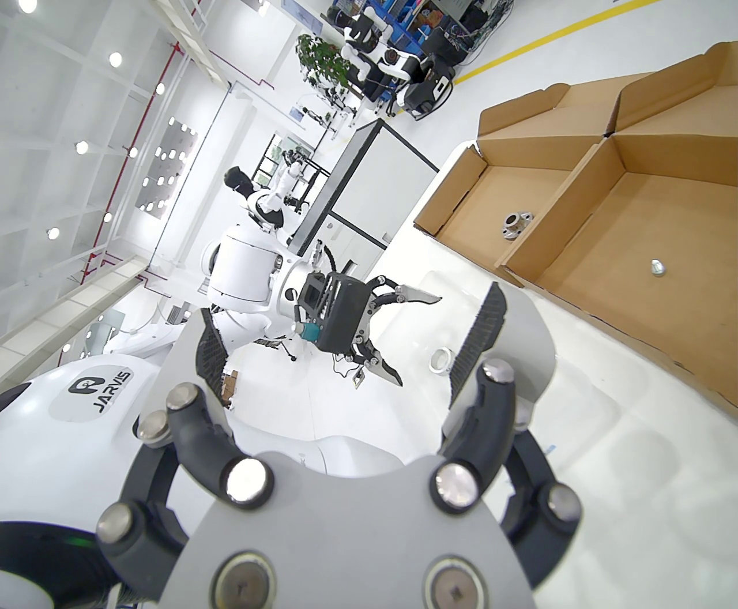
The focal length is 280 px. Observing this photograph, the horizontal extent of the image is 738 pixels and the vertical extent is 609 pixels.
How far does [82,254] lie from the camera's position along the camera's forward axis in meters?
4.29

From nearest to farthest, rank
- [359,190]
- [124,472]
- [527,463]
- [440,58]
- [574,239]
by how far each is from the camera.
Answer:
[527,463]
[124,472]
[574,239]
[359,190]
[440,58]

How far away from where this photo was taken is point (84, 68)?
113.88 inches

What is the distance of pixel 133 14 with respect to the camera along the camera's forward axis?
3046 mm

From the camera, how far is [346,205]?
38.93 inches

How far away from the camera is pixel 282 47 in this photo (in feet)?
12.90

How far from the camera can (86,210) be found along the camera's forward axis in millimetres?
4012

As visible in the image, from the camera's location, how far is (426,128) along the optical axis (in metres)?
3.05

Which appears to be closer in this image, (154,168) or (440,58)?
(440,58)

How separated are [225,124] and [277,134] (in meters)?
0.78

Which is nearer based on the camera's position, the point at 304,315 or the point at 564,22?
the point at 304,315

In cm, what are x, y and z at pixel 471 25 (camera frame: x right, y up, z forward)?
(138.4, 316.0, 292.1)

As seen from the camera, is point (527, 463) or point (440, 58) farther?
point (440, 58)

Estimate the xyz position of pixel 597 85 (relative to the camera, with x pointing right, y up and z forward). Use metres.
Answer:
(0.513, 0.444, 0.509)

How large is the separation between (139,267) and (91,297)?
994mm

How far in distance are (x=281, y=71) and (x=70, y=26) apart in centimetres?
245.7

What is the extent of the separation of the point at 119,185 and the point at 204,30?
2.77 meters

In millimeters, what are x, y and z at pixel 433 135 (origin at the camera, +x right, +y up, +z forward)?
(839, 1703, 2812)

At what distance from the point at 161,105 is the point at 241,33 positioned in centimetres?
164.0

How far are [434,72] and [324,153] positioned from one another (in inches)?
73.79

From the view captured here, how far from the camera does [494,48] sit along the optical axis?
97.34 inches

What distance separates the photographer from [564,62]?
5.220ft

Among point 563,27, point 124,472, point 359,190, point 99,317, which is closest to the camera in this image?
point 124,472
